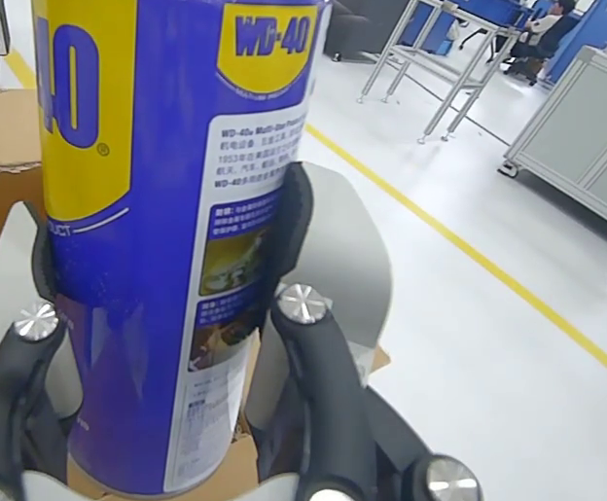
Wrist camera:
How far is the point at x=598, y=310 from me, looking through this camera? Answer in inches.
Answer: 97.9 inches
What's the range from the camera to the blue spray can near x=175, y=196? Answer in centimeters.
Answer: 8.8 centimeters
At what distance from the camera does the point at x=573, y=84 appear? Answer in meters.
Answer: 3.014 meters
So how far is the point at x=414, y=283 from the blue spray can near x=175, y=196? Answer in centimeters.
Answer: 200.0 centimeters
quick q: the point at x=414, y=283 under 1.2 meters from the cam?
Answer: no
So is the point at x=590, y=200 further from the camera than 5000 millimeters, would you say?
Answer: no
